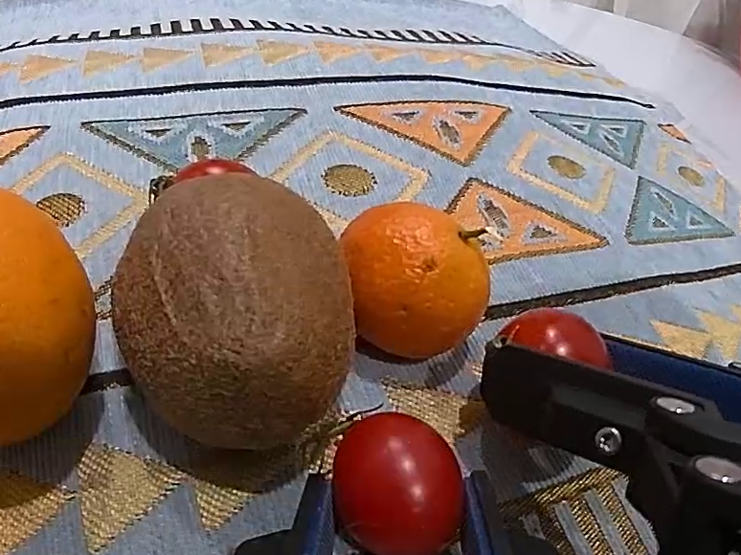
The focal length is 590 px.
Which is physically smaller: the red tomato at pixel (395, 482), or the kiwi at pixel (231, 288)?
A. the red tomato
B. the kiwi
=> A.
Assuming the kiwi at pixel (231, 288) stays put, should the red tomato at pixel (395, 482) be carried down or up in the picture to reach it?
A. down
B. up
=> B.
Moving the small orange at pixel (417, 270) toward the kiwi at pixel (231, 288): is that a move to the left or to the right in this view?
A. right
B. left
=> B.
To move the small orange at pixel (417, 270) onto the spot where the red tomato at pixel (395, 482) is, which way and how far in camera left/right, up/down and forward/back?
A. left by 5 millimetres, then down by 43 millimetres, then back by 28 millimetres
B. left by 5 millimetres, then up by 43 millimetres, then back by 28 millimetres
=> A.
